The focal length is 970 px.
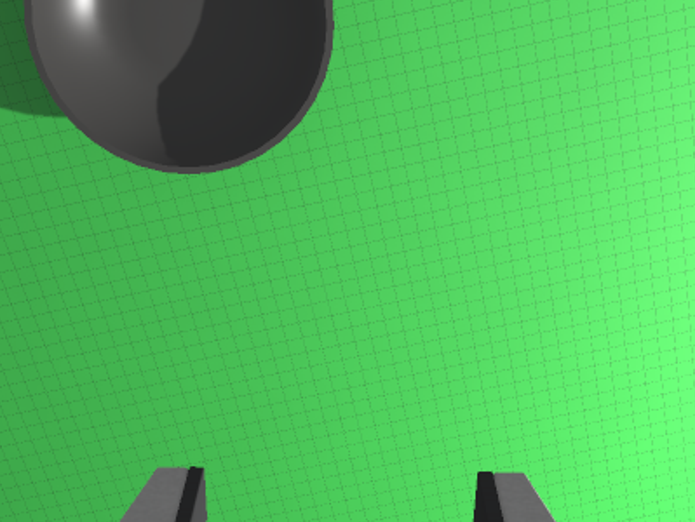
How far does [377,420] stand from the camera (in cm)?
49.0

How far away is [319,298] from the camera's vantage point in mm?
465

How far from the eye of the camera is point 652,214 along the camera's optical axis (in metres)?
0.456

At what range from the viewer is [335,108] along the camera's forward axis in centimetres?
43.3

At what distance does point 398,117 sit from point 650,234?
133 millimetres

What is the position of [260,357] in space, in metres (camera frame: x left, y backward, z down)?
(0.043, -0.475, 0.047)

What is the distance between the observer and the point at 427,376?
48.2 centimetres

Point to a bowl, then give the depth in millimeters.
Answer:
[178, 14], 413 millimeters

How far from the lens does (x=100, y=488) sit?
49.8 cm

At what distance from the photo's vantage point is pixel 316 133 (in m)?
0.437

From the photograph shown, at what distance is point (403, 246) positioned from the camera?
45.7cm

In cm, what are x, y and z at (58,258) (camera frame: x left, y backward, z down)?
(13.4, -45.3, -0.1)

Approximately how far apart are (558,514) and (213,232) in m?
0.238
